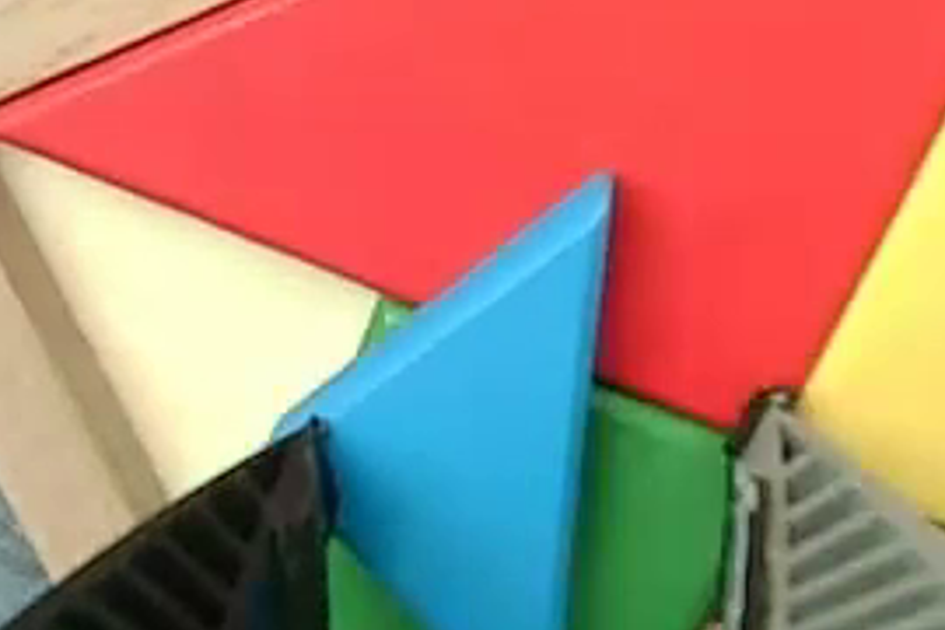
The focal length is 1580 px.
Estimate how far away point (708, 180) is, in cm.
12.2
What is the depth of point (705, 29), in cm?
11.9
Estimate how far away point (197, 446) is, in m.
0.140
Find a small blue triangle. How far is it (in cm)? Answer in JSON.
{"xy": [456, 421], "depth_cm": 12.1}
